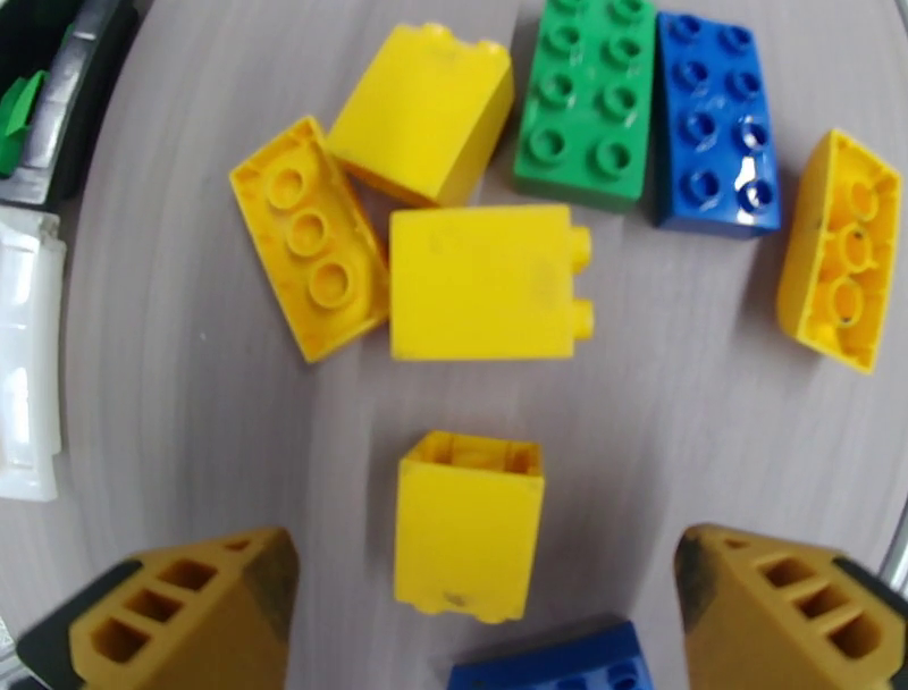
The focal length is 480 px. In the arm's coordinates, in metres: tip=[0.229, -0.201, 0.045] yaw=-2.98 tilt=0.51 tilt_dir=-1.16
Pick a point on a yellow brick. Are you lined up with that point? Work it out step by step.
Yellow brick: at (469, 521)
Going straight down, the gripper lands at: (489, 545)
Error right in the image ≈ -0.005 m
Error up in the image ≈ 0.006 m
Image right, in the arm's axes = (cos(yaw), sin(yaw)) = (cos(-2.98), sin(-2.98)) = (-0.987, -0.161)
Image up, in the arm's axes = (-sin(yaw), cos(yaw)) = (0.161, -0.987)
Move = error right * image right + error up * image up = -0.005 * (-0.987, -0.161) + 0.006 * (0.161, -0.987) = (0.006, -0.005) m
Target = tip + move = (0.229, -0.201) + (0.006, -0.005) = (0.235, -0.206) m
Length of the move = sqrt(0.006^2 + (-0.005)^2) = 0.008 m
Lined up (within 0.02 m)? 0.008 < 0.02, so yes
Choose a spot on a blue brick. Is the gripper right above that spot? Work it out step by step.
Blue brick: at (709, 120)
Going straight down, the gripper lands at: (489, 545)
Error right in the image ≈ 0.054 m
Error up in the image ≈ 0.102 m
Image right, in the arm's axes = (cos(yaw), sin(yaw)) = (cos(-2.98), sin(-2.98)) = (-0.987, -0.161)
Image up, in the arm's axes = (-sin(yaw), cos(yaw)) = (0.161, -0.987)
Move = error right * image right + error up * image up = 0.054 * (-0.987, -0.161) + 0.102 * (0.161, -0.987) = (-0.037, -0.109) m
Target = tip + move = (0.229, -0.201) + (-0.037, -0.109) = (0.192, -0.310) m
Length of the move = sqrt((-0.037)^2 + (-0.109)^2) = 0.115 m
Lined up (within 0.02 m)? 0.115 >= 0.02, so no
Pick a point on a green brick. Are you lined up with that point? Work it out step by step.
Green brick: at (588, 102)
Going straight down, the gripper lands at: (489, 545)
Error right in the image ≈ 0.023 m
Error up in the image ≈ 0.105 m
Image right, in the arm's axes = (cos(yaw), sin(yaw)) = (cos(-2.98), sin(-2.98)) = (-0.987, -0.161)
Image up, in the arm's axes = (-sin(yaw), cos(yaw)) = (0.161, -0.987)
Move = error right * image right + error up * image up = 0.023 * (-0.987, -0.161) + 0.105 * (0.161, -0.987) = (-0.006, -0.107) m
Target = tip + move = (0.229, -0.201) + (-0.006, -0.107) = (0.223, -0.308) m
Length of the move = sqrt((-0.006)^2 + (-0.107)^2) = 0.107 m
Lined up (within 0.02 m)? 0.107 >= 0.02, so no
